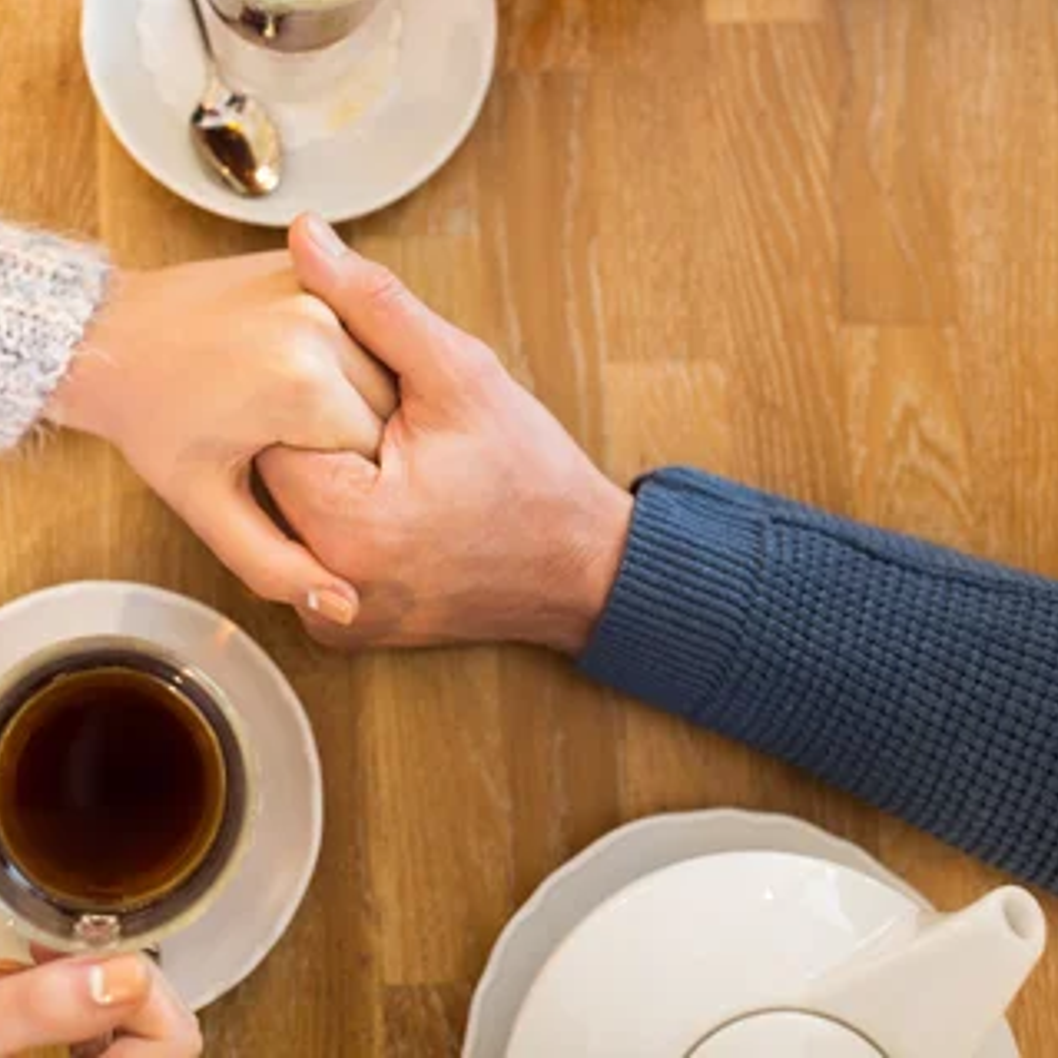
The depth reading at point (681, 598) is 700 millimetres.
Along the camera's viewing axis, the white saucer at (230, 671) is 698 millimetres out.
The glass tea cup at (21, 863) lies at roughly 654 millimetres from the camera.
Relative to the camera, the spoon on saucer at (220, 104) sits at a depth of 726 millimetres.
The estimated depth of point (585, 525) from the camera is 708 millimetres.
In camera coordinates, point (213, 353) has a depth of 701 millimetres.
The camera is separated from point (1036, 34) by 748 millimetres.
